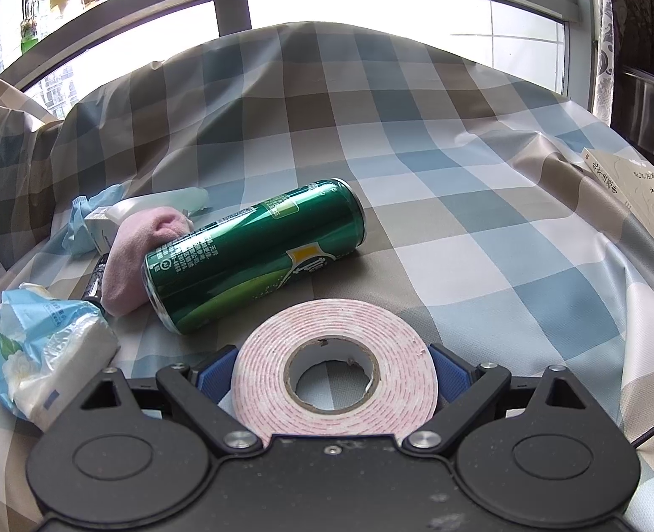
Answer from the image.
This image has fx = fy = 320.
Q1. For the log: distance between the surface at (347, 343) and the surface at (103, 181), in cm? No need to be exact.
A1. Close to 47 centimeters.

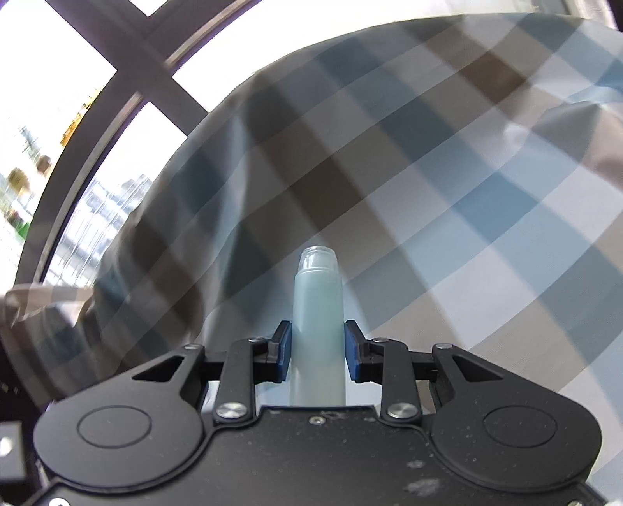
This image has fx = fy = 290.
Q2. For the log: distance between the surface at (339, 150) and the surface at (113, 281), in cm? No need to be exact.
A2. Close to 39 centimeters.

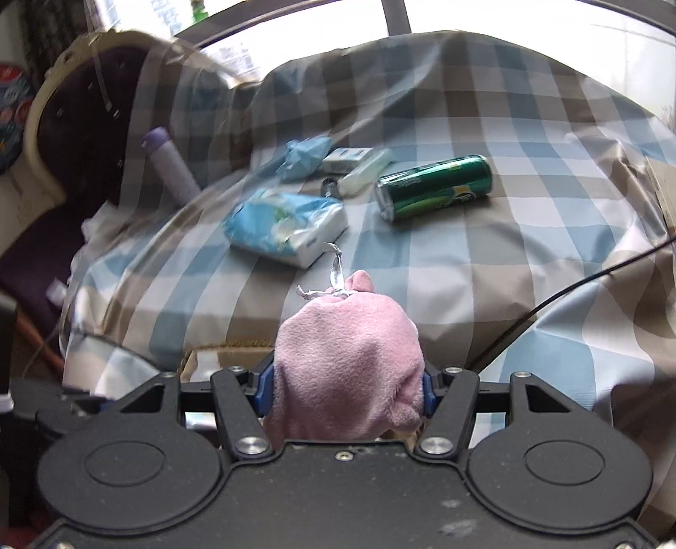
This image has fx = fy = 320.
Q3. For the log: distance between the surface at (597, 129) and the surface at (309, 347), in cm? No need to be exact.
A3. Close to 64 centimeters.

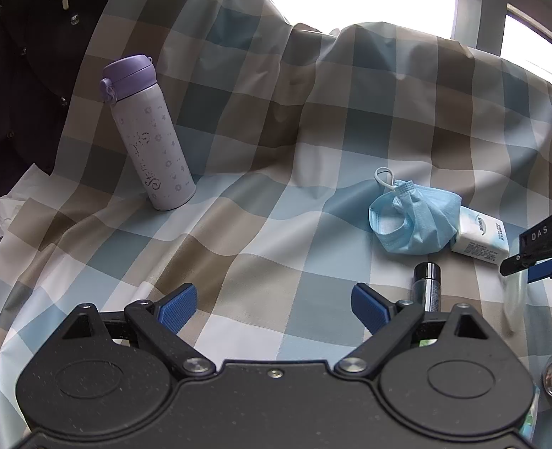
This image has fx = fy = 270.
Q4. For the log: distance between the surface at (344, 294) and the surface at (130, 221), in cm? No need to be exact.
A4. Close to 26 centimeters.

